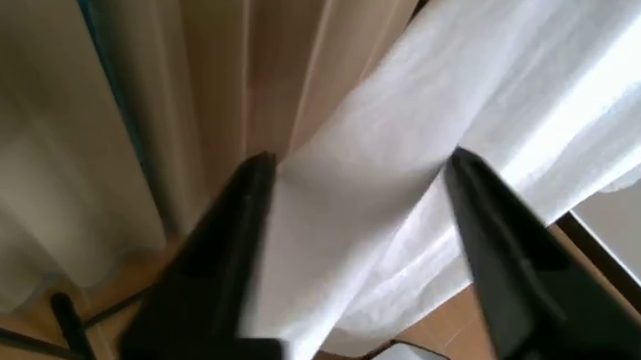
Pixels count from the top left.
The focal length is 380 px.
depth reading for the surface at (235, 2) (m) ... 0.607
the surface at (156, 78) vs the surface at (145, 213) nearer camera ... surface at (156, 78)
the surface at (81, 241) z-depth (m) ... 0.948
